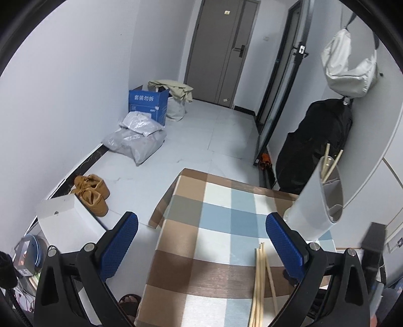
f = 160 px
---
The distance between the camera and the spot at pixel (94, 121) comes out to 0.781m.
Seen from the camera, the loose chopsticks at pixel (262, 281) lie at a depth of 0.202m.
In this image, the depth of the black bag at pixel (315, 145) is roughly 0.450m.
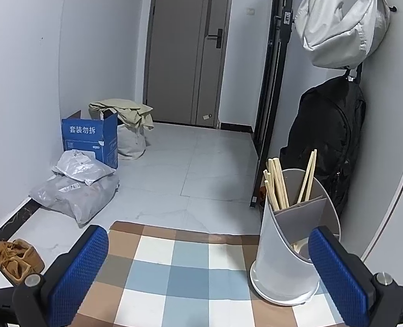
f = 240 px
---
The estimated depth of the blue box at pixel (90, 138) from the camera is 1.244m.
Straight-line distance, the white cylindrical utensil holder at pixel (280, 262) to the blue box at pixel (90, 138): 1.244m.
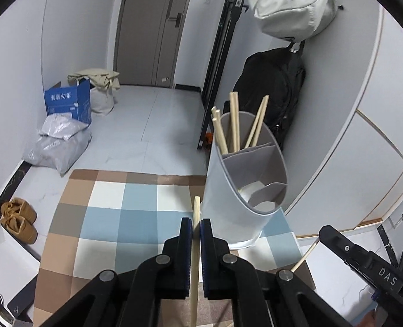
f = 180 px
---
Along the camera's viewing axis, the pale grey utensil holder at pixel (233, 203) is 0.195m out.
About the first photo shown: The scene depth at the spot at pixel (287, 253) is 0.071m.
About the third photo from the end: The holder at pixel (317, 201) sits 0.214m from the camera.
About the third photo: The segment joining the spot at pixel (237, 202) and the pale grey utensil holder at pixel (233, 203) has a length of 0.005m.
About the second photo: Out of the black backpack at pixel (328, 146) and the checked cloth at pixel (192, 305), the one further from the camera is the black backpack.
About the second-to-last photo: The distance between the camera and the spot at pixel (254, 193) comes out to 1.247m.
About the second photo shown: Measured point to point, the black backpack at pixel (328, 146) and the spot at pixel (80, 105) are 1.465m apart.
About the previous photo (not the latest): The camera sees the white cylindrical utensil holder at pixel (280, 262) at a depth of 0.270m.
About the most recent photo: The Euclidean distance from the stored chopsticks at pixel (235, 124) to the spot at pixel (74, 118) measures 1.212m.
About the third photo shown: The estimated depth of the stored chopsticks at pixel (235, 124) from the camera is 0.224m.
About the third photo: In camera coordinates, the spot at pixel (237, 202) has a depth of 0.192m.
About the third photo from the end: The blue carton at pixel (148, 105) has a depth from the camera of 1.108m.
